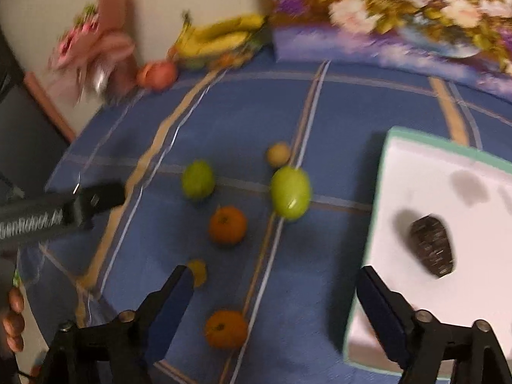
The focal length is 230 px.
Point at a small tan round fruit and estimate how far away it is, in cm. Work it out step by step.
Position in the image: (278, 154)
Endpoints: (267, 162), (289, 147)
Apparent span = sqrt((289 - 267)^2 + (162 - 147)^2) = 27 px
True span ≈ 3.0 cm
Depth = focal length * true span / apparent span = 230 * 3.0 / 27 = 25.6 cm
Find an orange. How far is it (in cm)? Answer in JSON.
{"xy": [227, 225], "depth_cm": 20.9}
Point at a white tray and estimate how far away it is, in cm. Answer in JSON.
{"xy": [465, 161], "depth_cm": 20.2}
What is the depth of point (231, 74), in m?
0.402
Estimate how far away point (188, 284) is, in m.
0.101
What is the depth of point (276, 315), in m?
0.185
